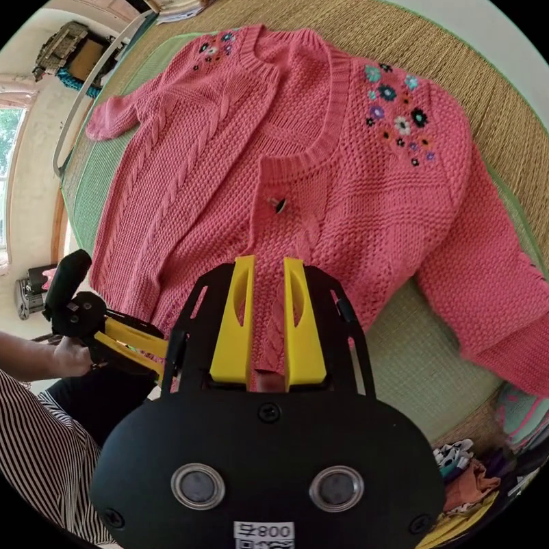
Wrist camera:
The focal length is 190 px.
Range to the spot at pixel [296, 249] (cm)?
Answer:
21.5
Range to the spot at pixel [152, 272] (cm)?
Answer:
29.0
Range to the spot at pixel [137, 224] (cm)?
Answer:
31.7
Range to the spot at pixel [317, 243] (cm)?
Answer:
20.9
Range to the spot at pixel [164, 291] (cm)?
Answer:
31.2
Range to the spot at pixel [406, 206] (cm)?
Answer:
16.0
